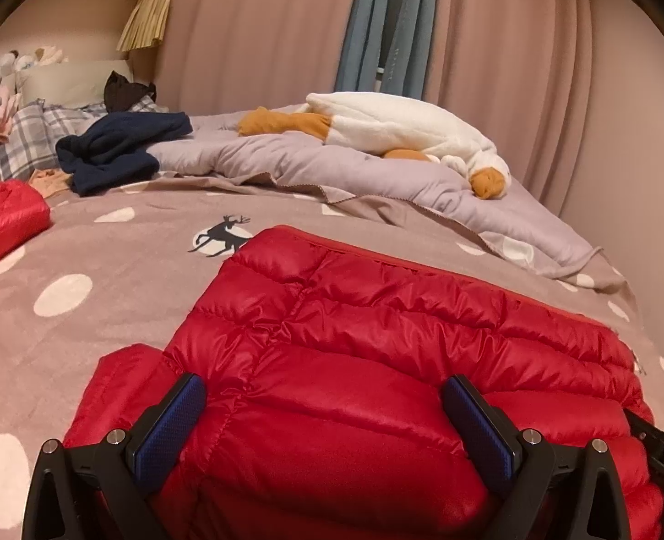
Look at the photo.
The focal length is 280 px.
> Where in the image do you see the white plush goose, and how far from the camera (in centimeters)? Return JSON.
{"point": [397, 123], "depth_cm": 57.8}
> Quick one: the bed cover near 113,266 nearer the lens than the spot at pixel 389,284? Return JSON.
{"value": false}
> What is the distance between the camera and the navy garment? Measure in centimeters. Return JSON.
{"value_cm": 45.1}
